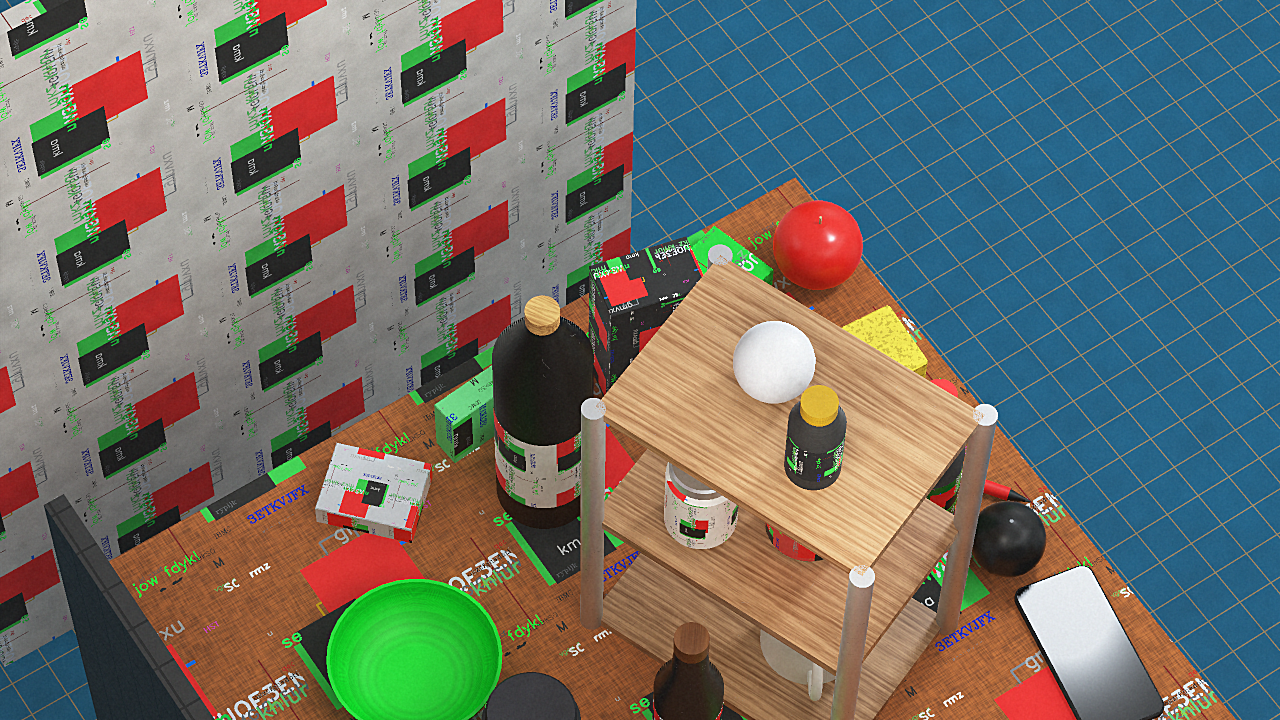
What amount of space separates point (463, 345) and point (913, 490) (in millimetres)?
1204

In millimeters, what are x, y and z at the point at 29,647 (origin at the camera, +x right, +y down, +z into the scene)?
(-658, 310, 4177)

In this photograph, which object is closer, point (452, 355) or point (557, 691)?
point (557, 691)

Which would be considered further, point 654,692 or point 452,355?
point 452,355

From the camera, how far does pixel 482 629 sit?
11.261 feet

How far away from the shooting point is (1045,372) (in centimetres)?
438.3

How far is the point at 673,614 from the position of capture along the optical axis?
3.463 meters

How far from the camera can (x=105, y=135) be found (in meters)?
3.512

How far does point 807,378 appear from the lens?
3.111 meters

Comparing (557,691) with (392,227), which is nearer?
(557,691)

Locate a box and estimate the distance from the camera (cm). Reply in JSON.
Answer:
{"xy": [466, 417], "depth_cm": 349.4}

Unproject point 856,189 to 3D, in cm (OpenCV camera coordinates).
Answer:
(25.2, -19.8, 450.4)

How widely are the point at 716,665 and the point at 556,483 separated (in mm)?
215

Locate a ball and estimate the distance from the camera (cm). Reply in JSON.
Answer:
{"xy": [1009, 539], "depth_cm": 344.4}

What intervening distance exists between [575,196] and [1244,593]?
857 millimetres

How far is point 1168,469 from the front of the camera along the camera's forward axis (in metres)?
4.322

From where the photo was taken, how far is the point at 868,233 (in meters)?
4.474

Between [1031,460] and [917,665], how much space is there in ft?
2.977

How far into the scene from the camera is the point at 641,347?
3.498 m
